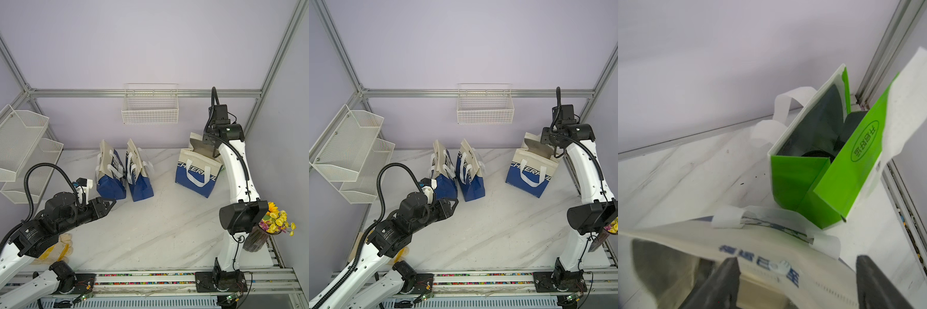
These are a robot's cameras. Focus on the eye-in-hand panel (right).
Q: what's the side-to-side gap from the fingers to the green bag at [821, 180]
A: It's 0.019 metres to the right.
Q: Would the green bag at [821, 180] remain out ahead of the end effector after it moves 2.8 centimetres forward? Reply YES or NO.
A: YES.
